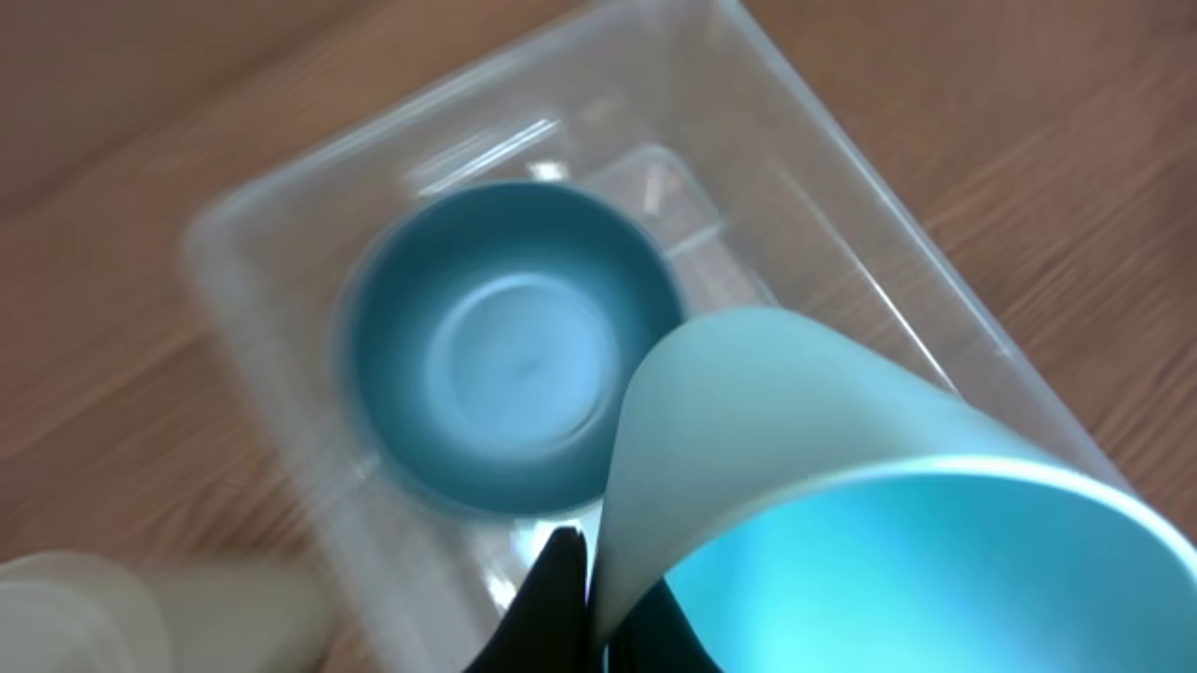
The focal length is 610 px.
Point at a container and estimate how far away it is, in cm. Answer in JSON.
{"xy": [646, 103], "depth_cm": 42.8}
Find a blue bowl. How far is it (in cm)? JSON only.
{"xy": [513, 301], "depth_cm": 35.4}
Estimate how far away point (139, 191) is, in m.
0.418
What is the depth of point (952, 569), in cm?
11.8
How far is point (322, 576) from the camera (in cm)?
35.5
